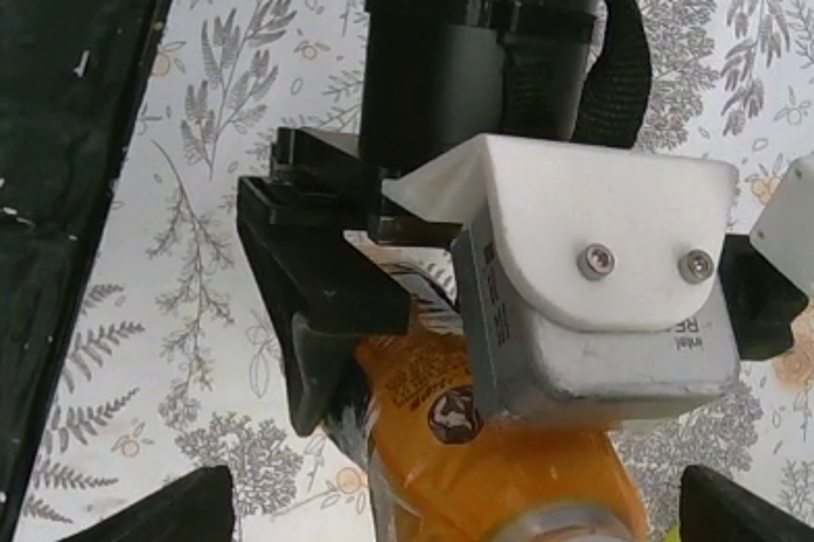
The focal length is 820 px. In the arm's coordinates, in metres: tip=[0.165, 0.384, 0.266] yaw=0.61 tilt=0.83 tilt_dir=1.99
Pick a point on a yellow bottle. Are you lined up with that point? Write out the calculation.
Yellow bottle: pixel (509, 526)
Going straight down, the gripper lands at: (452, 484)
Offset right in the picture ≈ 0.009 m
Offset up in the picture ≈ -0.006 m
Picture right, in the arm's axes = (cos(yaw), sin(yaw)) = (cos(0.61), sin(0.61)) = (0.820, 0.573)
Picture up, in the arm's axes = (-sin(yaw), cos(yaw)) = (-0.573, 0.820)
Move = offset right × picture right + offset up × picture up = 0.009 × (0.820, 0.573) + (-0.006) × (-0.573, 0.820) = (0.011, 0.000) m
Target = tip + move = (0.165, 0.384) + (0.011, 0.000) = (0.176, 0.384) m
Length of the move = √(0.011² + 0.000²) = 0.011 m
Lined up (within 0.02 m)? 0.011 < 0.02, so yes
